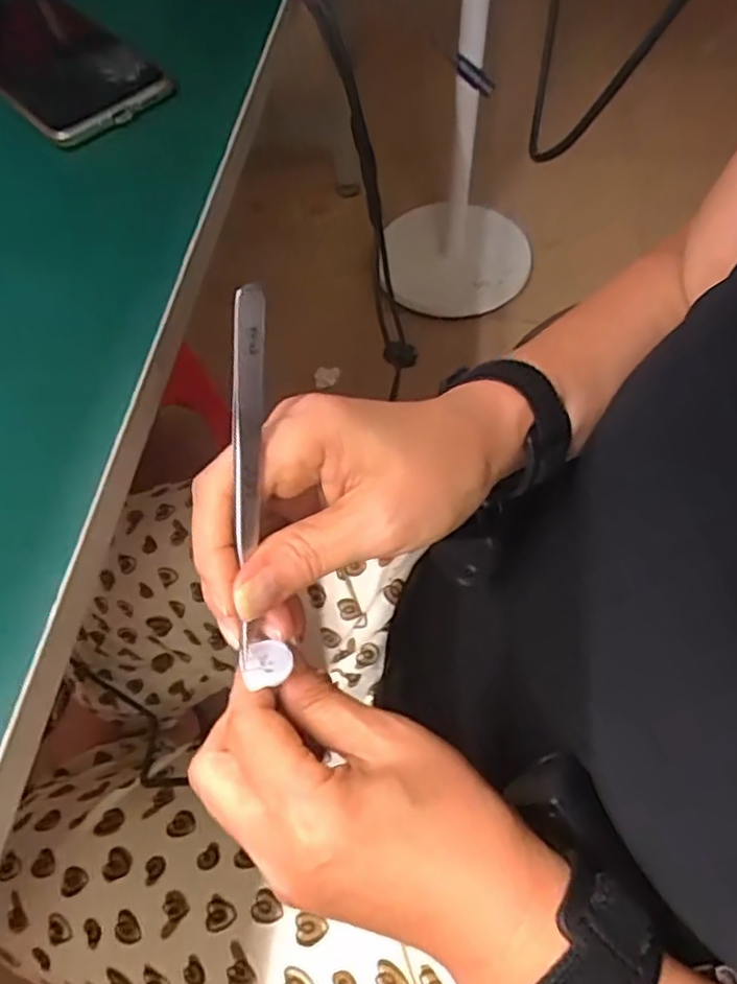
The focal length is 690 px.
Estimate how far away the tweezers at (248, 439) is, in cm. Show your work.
Edge pixels: (248, 284), (248, 556)
Real size across the view ≈ 9.1 cm
Size in the image = 556 − 284 = 272 px
Depth = focal length × real size / size in the image = 690 × 9.1 / 272 = 23.1 cm
